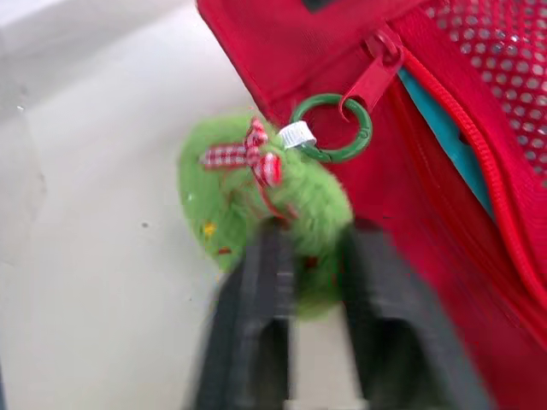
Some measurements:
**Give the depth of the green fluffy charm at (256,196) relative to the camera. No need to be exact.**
~9 cm

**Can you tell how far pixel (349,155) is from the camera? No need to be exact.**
~9 cm

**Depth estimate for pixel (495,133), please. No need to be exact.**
~10 cm

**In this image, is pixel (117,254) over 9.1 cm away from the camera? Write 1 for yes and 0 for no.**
1

